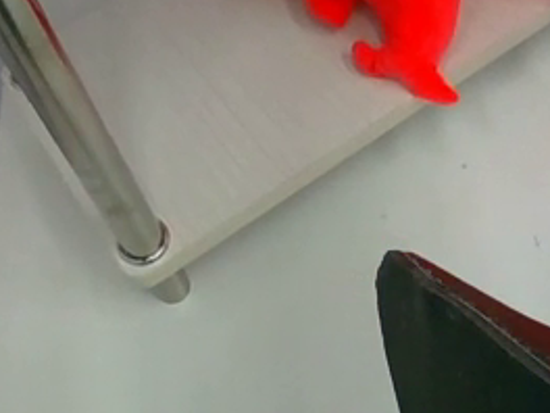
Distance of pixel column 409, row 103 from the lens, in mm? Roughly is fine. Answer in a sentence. Seen from the camera, pixel column 409, row 103 lies at a depth of 483 millimeters.
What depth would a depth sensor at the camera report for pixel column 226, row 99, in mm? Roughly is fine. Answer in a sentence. Measured from the camera, pixel column 226, row 99 is 497 millimeters away.
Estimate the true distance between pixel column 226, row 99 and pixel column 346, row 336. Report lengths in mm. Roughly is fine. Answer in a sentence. The estimated distance from pixel column 346, row 336 to pixel column 226, row 99 is 157 millimeters.
